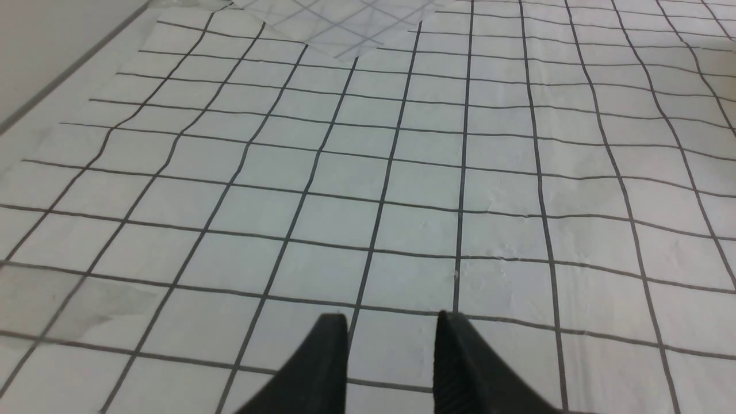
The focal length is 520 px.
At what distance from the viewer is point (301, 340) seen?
0.241m

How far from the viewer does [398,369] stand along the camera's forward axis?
0.761 feet

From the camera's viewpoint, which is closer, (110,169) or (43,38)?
(110,169)

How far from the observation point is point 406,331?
0.246 meters

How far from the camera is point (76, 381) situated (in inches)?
8.87

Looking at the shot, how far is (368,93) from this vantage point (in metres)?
0.401

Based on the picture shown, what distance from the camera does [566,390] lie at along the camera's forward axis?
0.227 m

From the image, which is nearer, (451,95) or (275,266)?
(275,266)

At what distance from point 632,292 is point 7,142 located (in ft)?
1.294

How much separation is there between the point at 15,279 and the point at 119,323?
0.067 meters

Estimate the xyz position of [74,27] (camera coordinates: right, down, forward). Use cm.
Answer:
(-26.1, -16.3, 45.8)

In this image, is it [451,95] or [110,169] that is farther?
[451,95]

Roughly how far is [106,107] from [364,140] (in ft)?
0.626

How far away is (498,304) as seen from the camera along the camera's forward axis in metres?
0.259

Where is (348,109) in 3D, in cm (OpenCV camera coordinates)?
(-1.7, -7.7, 38.4)

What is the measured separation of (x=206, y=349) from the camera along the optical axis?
0.779ft

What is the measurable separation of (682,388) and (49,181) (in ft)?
1.175

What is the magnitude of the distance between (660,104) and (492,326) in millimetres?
257

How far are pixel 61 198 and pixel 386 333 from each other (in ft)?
0.694

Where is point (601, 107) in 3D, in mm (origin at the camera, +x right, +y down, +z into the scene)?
(172, -80, 392)

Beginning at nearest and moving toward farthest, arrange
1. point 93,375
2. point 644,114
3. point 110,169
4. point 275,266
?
point 93,375 → point 275,266 → point 110,169 → point 644,114

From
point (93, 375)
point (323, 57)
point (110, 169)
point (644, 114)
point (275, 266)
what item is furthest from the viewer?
point (323, 57)

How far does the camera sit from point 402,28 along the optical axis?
486 millimetres
